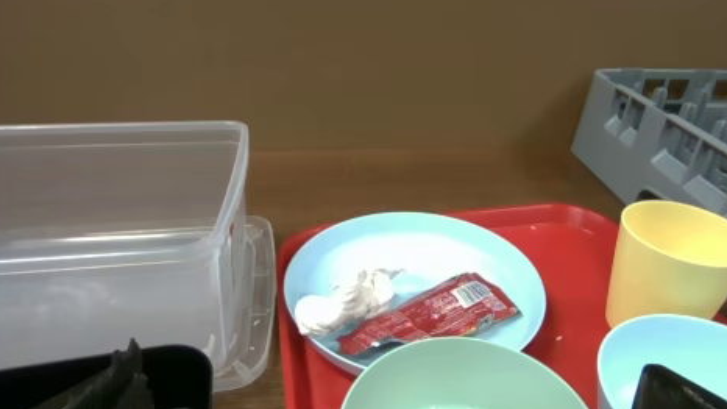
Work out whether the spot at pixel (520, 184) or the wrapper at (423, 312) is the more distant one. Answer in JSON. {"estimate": "spot at pixel (520, 184)"}
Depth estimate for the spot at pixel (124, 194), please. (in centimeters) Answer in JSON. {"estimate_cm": 42.4}
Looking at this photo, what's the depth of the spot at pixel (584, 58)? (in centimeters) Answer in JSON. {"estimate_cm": 59.4}
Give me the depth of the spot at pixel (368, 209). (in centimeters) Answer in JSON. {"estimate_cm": 49.5}
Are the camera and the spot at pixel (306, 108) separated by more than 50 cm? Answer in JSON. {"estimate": true}
